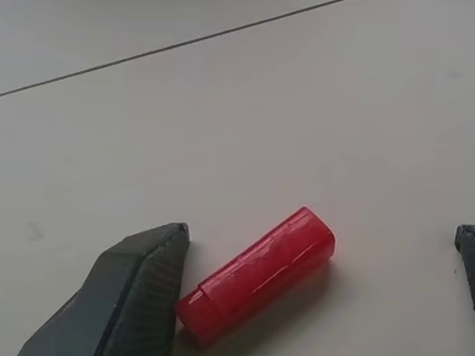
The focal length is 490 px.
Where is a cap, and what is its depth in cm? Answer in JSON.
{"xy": [256, 277], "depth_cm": 9.0}
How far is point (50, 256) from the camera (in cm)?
10.1
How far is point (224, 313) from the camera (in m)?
0.09
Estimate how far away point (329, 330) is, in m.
0.10
